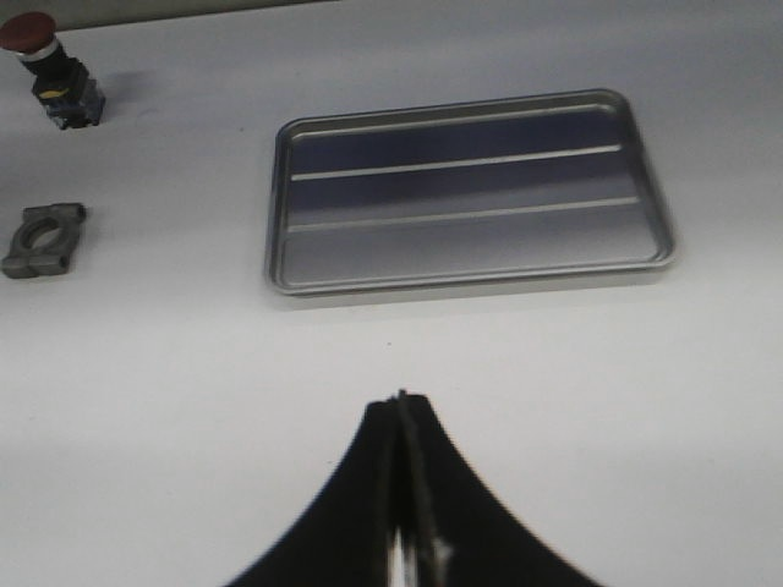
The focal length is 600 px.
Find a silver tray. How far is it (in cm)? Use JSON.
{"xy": [502, 190], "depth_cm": 37.8}
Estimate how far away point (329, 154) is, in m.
0.411
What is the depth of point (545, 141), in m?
0.396
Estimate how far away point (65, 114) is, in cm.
44.4
